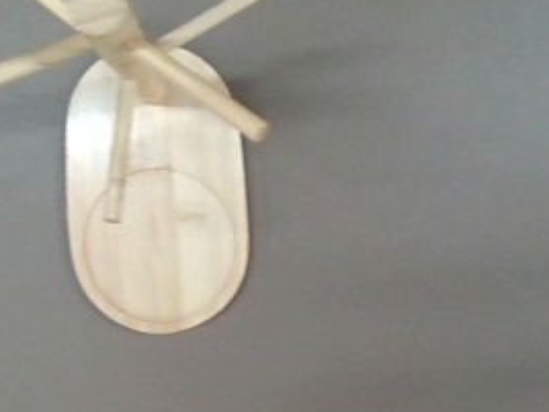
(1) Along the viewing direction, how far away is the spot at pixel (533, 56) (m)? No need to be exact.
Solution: 0.65 m
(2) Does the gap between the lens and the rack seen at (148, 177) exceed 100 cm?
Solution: no
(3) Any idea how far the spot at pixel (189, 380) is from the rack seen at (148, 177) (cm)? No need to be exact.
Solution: 16 cm
